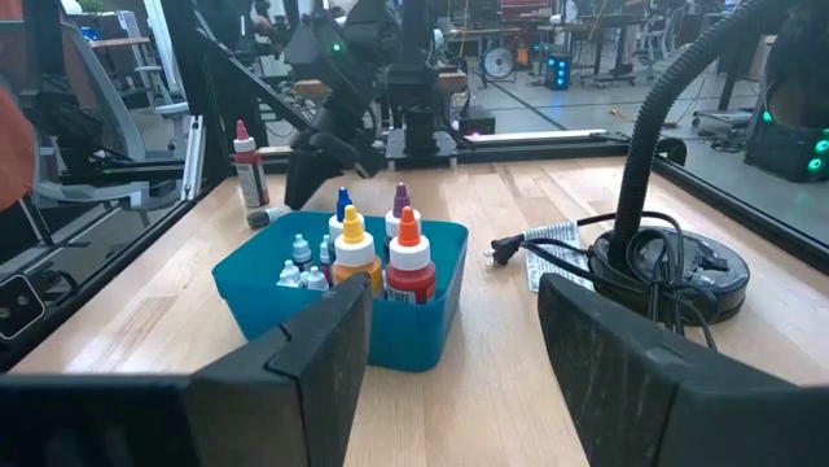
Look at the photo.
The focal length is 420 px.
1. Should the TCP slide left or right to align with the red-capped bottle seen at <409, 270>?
Left.
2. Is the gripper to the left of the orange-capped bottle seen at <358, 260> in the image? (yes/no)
No.
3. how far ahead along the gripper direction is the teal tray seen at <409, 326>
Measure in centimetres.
~14.3 centimetres.
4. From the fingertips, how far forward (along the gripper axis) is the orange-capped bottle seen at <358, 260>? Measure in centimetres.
~16.2 centimetres.
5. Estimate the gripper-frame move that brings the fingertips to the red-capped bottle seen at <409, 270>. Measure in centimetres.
Left: 1.6 centimetres, down: 6.1 centimetres, forward: 14.9 centimetres.
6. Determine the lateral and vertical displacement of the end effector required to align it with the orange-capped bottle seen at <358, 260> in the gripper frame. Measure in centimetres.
Left: 5.0 centimetres, down: 5.9 centimetres.
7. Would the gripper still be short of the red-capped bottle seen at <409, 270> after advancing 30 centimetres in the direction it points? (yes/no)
No.
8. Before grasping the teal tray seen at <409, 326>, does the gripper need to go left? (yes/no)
Yes.
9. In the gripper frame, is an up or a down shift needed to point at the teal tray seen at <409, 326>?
Down.
